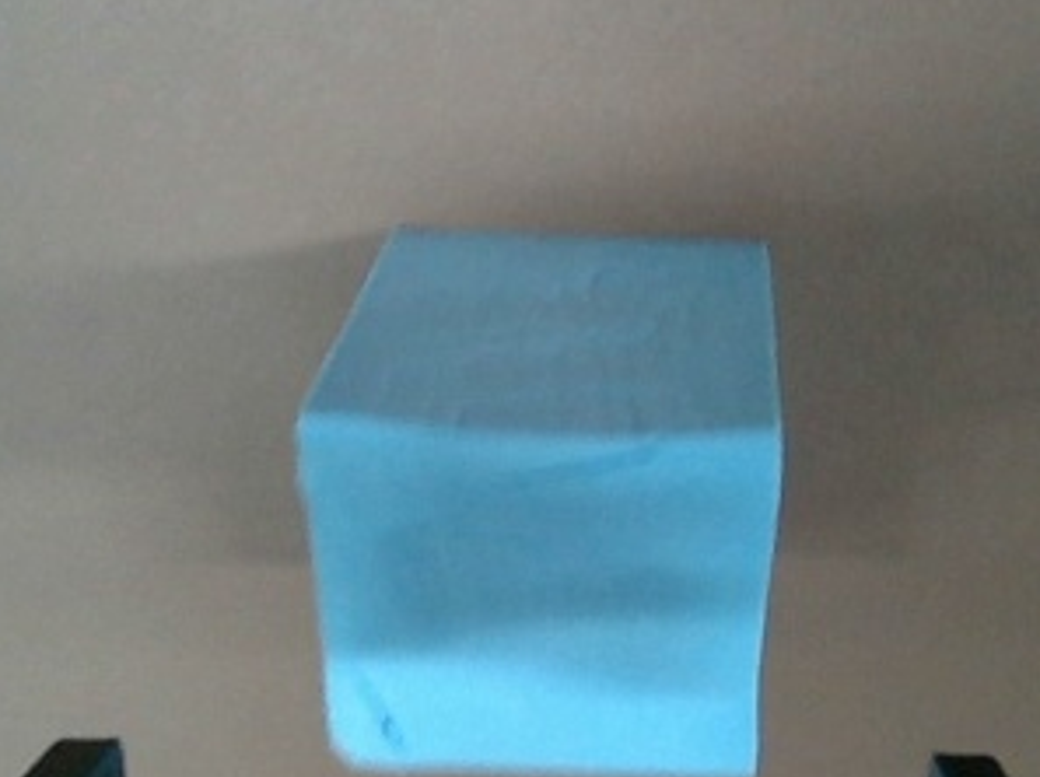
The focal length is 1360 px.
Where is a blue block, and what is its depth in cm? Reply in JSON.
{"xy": [544, 414], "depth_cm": 17.1}
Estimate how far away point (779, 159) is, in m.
0.206
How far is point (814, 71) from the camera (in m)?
0.200
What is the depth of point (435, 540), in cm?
17.1
